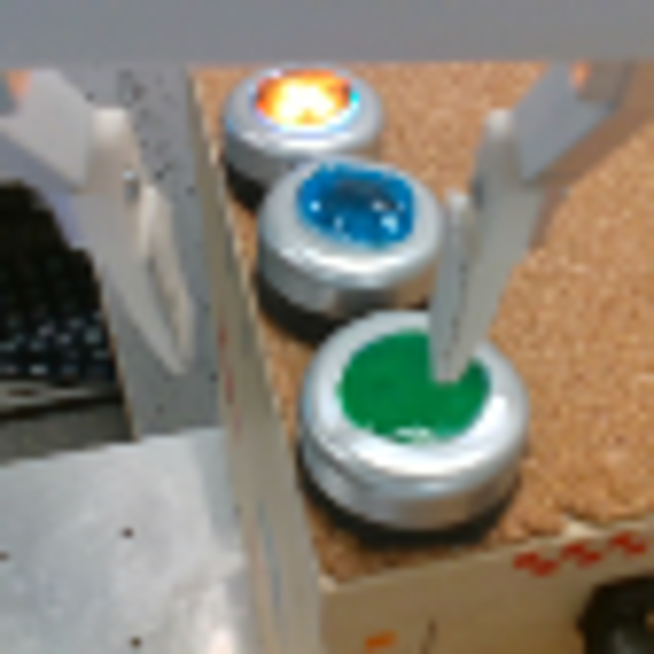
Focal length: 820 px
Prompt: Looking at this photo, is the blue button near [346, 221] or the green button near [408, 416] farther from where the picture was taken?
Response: The blue button

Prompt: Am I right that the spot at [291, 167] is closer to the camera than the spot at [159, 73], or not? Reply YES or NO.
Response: YES

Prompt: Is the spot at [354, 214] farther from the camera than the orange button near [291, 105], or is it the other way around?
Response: The orange button near [291, 105]

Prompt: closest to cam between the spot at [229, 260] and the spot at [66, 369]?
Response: The spot at [229, 260]

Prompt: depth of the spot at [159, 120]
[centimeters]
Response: 115.6 cm

